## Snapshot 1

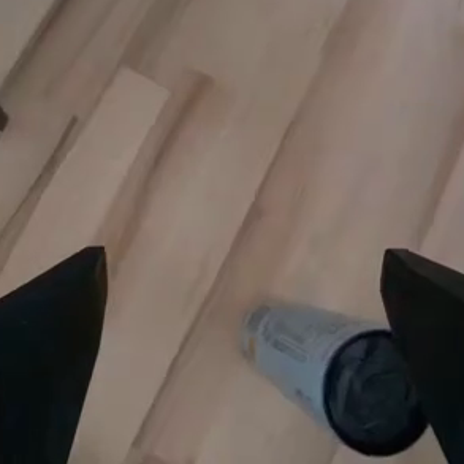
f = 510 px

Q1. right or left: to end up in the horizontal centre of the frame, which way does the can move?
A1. left

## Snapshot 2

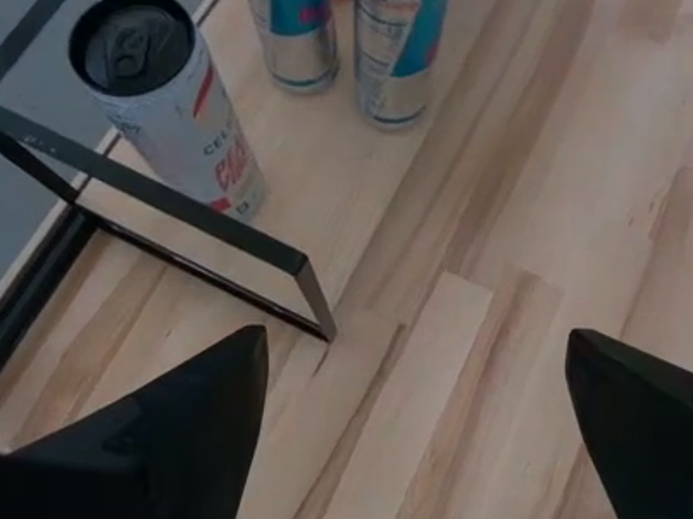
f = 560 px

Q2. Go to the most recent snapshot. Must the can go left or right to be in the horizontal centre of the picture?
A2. right

